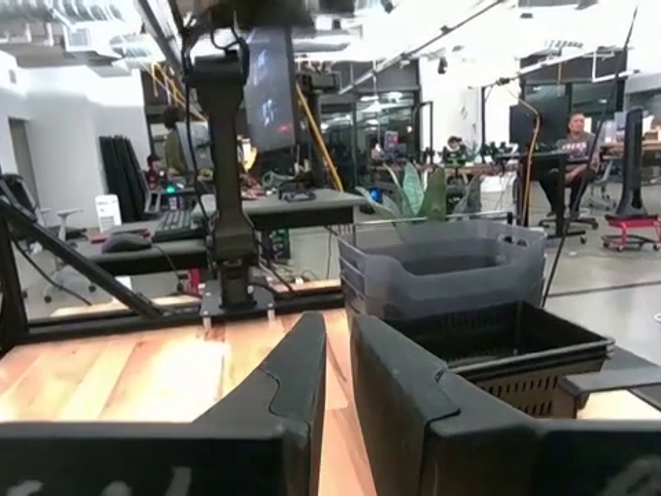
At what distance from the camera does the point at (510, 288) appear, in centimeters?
44.8 cm
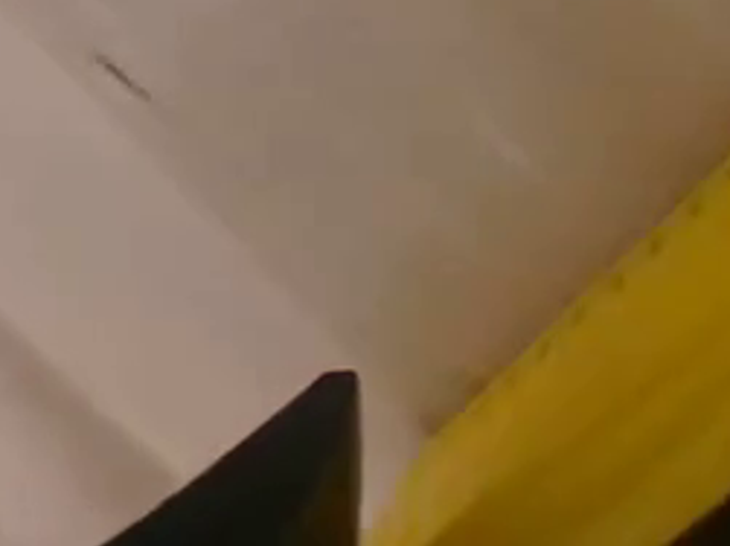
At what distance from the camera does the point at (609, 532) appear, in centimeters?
8.5 cm
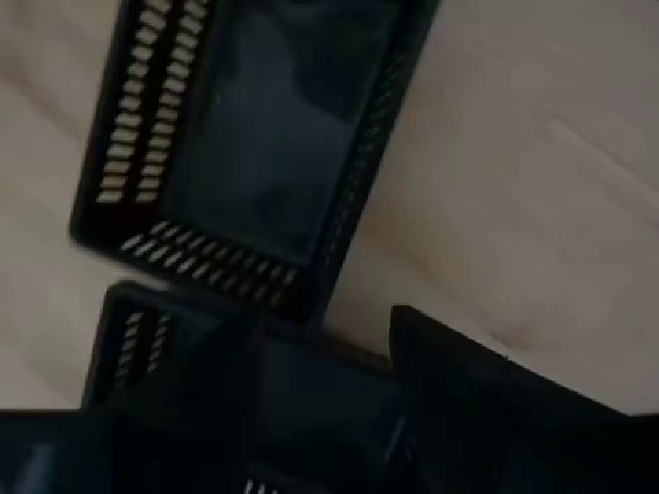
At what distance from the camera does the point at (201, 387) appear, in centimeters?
6.3 cm
